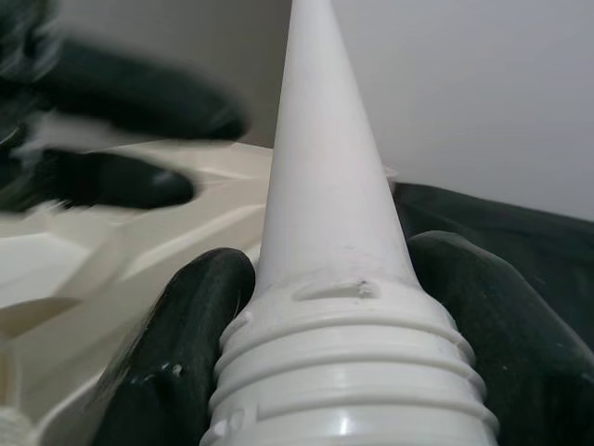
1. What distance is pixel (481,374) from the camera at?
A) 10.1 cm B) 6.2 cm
B
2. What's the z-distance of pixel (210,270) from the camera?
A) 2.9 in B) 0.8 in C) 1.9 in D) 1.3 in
A
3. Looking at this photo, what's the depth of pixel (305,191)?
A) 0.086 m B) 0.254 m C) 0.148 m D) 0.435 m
A
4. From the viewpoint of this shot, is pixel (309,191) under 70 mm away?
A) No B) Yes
A
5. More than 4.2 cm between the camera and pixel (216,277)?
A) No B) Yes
B
